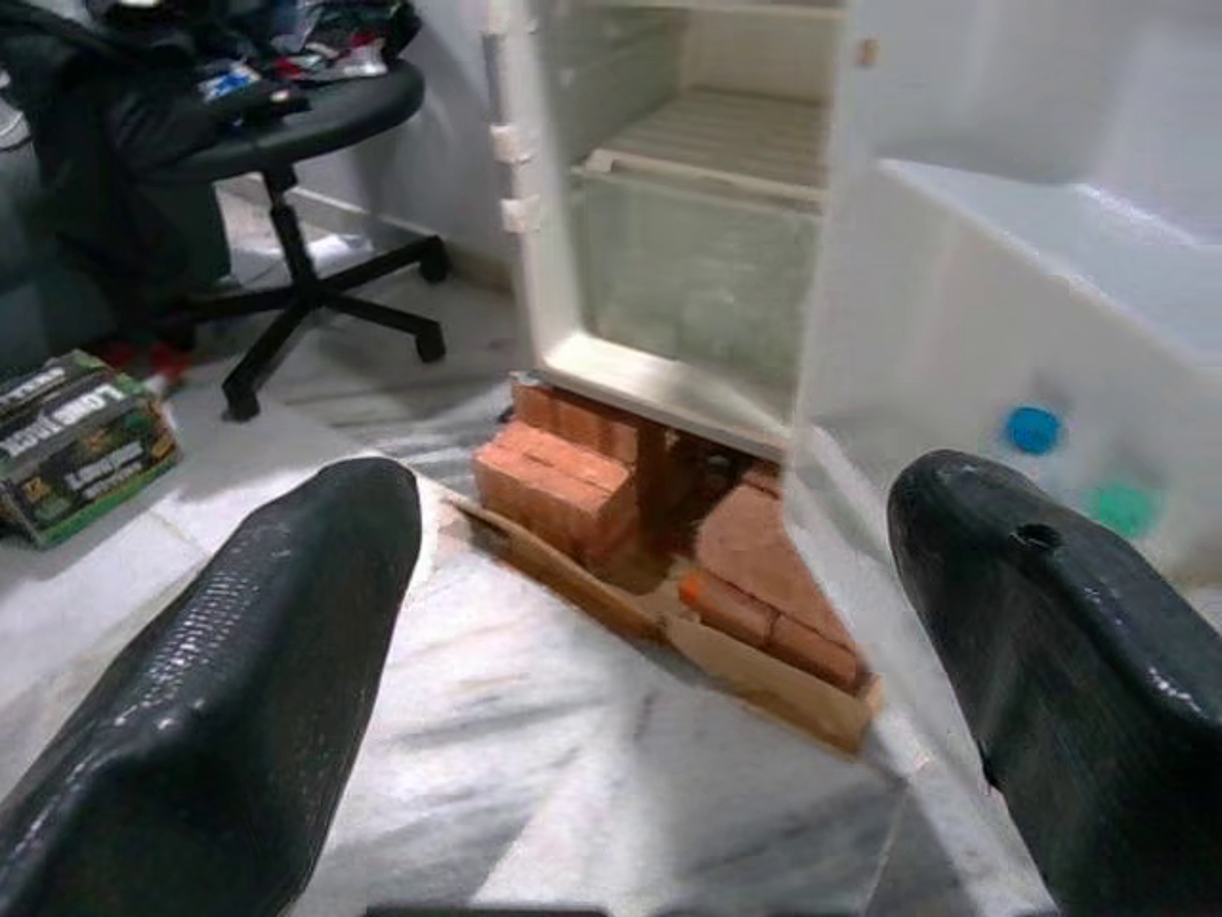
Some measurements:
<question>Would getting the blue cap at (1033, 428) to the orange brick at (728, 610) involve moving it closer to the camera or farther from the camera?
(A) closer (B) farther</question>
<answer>(B)</answer>
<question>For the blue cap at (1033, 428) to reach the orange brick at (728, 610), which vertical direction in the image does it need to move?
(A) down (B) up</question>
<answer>(A)</answer>
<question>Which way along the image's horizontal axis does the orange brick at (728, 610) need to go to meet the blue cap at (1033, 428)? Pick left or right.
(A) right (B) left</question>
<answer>(A)</answer>
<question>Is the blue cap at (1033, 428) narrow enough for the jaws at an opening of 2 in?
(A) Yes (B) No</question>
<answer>(A)</answer>
